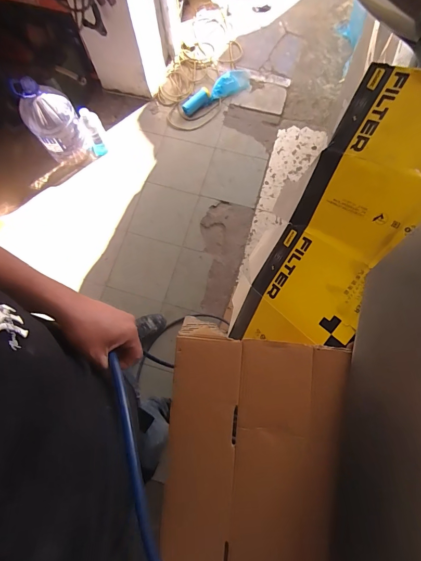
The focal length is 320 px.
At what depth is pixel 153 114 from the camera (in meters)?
1.836

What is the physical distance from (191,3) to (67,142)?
49.53 inches

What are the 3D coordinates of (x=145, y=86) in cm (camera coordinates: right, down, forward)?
(-34.7, -104.6, 172.5)

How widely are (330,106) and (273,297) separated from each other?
1.582 m

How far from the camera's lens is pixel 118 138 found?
70.69 inches

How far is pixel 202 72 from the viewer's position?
1.896 m

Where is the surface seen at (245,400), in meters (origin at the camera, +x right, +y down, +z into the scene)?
(0.056, 0.195, 0.526)

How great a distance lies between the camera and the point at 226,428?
1.751 feet

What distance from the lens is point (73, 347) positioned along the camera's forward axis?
0.398 meters

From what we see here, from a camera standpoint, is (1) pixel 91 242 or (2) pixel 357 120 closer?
(2) pixel 357 120

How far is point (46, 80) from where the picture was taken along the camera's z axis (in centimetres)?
152.0

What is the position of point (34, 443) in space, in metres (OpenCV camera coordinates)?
(-0.127, 0.117, 0.234)

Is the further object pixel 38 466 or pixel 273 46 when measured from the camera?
pixel 273 46

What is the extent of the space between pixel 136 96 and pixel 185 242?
3.023 feet

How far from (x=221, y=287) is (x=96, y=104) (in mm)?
1205

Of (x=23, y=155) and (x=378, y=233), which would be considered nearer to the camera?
(x=378, y=233)

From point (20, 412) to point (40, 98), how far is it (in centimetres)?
154.1

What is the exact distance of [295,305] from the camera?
0.594 m

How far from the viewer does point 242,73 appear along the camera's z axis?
1.883 m

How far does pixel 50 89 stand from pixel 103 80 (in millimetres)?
485

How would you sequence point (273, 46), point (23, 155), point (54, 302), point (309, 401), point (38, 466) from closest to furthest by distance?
point (38, 466), point (54, 302), point (309, 401), point (23, 155), point (273, 46)

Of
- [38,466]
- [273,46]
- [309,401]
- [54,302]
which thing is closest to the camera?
[38,466]

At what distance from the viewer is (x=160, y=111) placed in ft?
5.997
